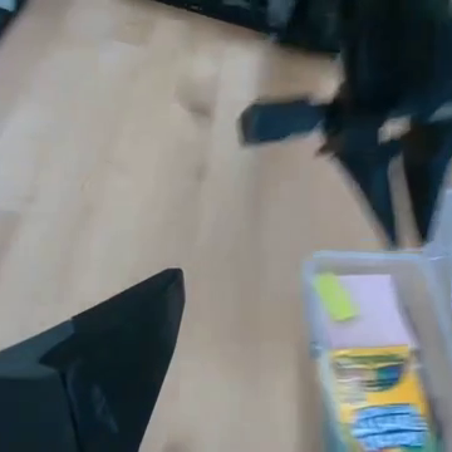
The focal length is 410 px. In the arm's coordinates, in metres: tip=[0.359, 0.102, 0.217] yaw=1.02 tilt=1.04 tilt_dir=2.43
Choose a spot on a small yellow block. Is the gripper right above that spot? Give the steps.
Small yellow block: pixel (335, 296)
Where the gripper would land: (205, 445)
Gap right in the picture ≈ 0.105 m
Gap up in the picture ≈ 0.127 m
Picture right, in the arm's axes = (cos(yaw), sin(yaw)) = (cos(1.02), sin(1.02)) = (0.523, 0.852)
Picture up, in the arm's axes = (-sin(yaw), cos(yaw)) = (-0.852, 0.523)
Move = gap right · picture right + gap up · picture up = 0.105 · (0.523, 0.852) + 0.127 · (-0.852, 0.523) = (-0.053, 0.156) m
Goal = tip + move = (0.359, 0.102) + (-0.053, 0.156) = (0.306, 0.258) m
Length of the move = √((-0.053)² + 0.156²) = 0.165 m
Lined up (within 0.02 m)? 0.165 ≥ 0.02, so no
